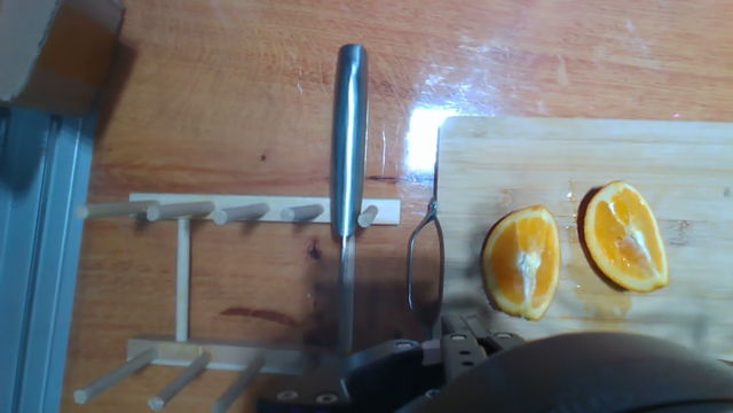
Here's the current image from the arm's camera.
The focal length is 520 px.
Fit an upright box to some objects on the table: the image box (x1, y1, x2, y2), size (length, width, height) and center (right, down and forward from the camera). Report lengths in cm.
knife with metal handle: [330, 45, 368, 357]; [22.8, 2.5, 5.1]; [-1.6, 0.2, 39.0] cm

